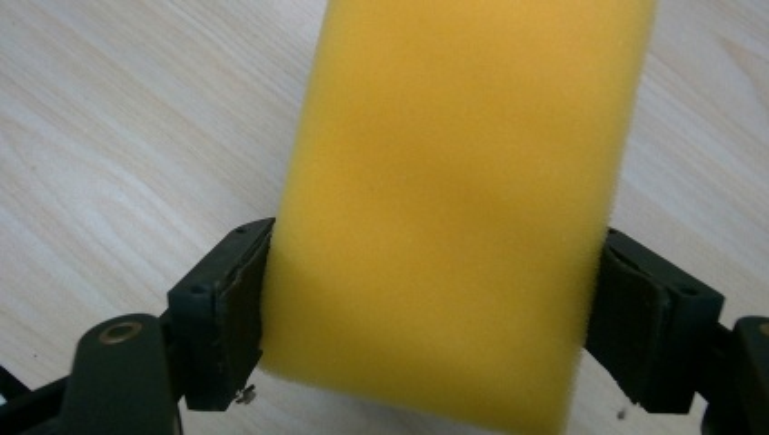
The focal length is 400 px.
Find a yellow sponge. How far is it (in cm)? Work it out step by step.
Pixel: (441, 225)
Edge pixels: (293, 155), (604, 221)
Size in pixels = √((604 - 293)² + (221 - 155)²) = 318 px
Real size ≈ 6.6 cm
Distance = focal length · real size / size in pixels = 400 · 6.6 / 318 = 8.3 cm
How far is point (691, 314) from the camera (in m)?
0.06
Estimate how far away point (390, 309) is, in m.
0.08
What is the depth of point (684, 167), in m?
0.15
